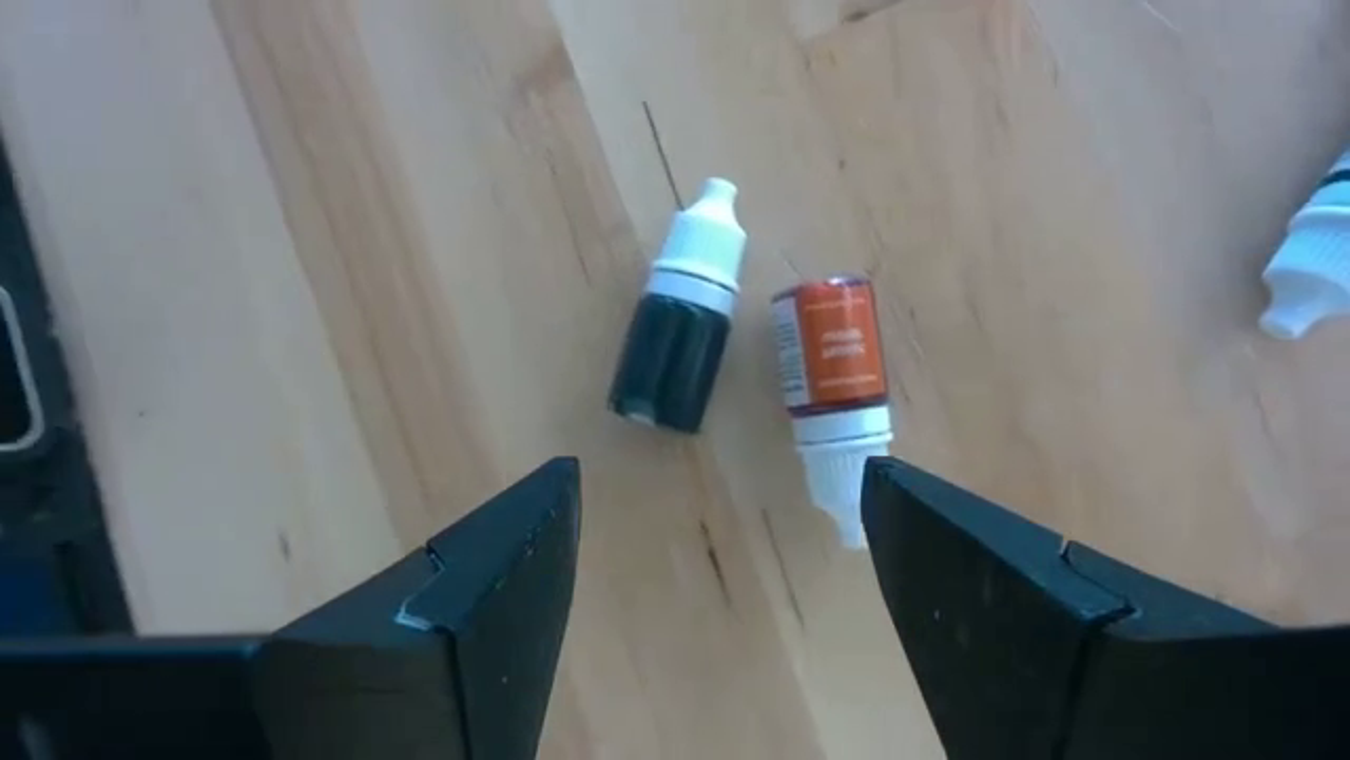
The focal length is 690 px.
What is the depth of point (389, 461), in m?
0.149
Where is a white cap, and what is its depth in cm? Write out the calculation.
Position in the image: (1304, 275)
Edges: (1304, 212), (1304, 332)
Apparent size = 332 - 212 = 120 px
Real size: about 2.0 cm
Depth = focal length * real size / apparent size = 690 * 2.0 / 120 = 11.5 cm
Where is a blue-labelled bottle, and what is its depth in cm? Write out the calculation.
Position in the image: (682, 317)
Edges: (650, 423), (727, 182)
Apparent size = sqrt((727 - 650)^2 + (423 - 182)^2) = 253 px
Real size: about 4.9 cm
Depth = focal length * real size / apparent size = 690 * 4.9 / 253 = 13.4 cm
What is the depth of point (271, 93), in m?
0.158
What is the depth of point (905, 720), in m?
0.130
